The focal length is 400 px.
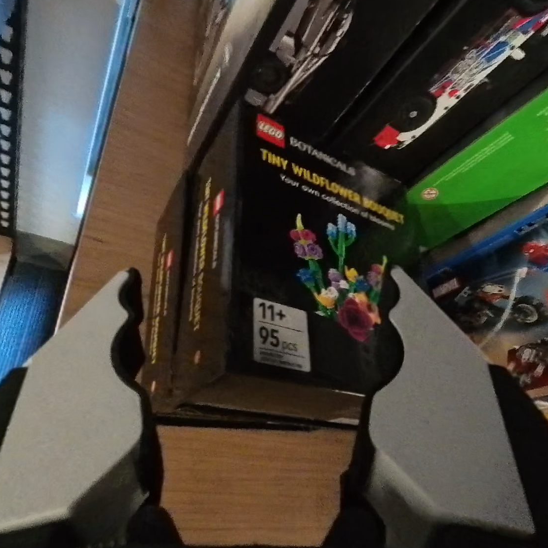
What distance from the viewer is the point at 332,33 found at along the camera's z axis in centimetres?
21.6

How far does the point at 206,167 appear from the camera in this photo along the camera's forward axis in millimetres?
193

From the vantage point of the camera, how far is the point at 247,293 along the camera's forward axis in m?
0.14

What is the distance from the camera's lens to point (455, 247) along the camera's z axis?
35.7 centimetres

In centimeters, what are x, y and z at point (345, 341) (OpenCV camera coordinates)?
(2.8, 2.7, 15.4)

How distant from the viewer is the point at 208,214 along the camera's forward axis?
0.17 m

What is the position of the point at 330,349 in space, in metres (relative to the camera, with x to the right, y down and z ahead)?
(0.021, 0.029, 0.147)

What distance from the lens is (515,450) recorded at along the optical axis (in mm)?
69

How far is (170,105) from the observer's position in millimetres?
338

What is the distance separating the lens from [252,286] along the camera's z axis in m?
0.14

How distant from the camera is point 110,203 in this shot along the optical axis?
10.38 inches

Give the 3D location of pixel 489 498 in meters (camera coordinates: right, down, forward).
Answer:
(0.034, 0.036, 0.061)
